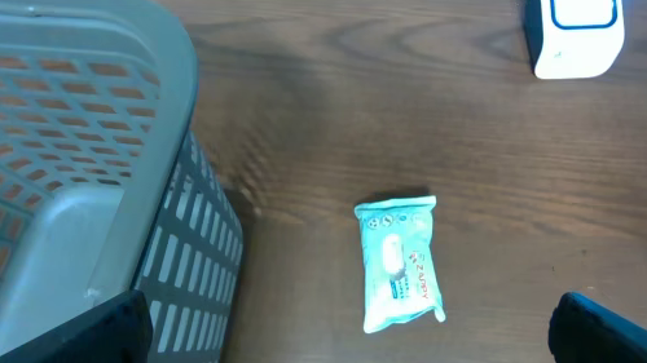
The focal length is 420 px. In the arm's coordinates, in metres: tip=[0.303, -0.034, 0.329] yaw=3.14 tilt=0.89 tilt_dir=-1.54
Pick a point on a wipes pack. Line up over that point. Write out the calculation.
Wipes pack: at (403, 295)
Going straight down, the gripper lands at: (357, 351)
Error right in the picture: about 0.043 m
Error up in the picture: about 0.048 m
Picture right, in the arm's axes = (cos(yaw), sin(yaw)) = (cos(3.14), sin(3.14)) = (-1.000, 0.002)
Picture up, in the arm's axes = (-sin(yaw), cos(yaw)) = (-0.002, -1.000)
Move = error right * picture right + error up * picture up = 0.043 * (-1.000, 0.002) + 0.048 * (-0.002, -1.000) = (-0.043, -0.048) m
New position = tip + move = (0.303, -0.034) + (-0.043, -0.048) = (0.260, -0.082) m
Length of the move = sqrt((-0.043)^2 + (-0.048)^2) = 0.064 m
Lined up before moving (within 0.02 m)? 0.064 >= 0.02, so no
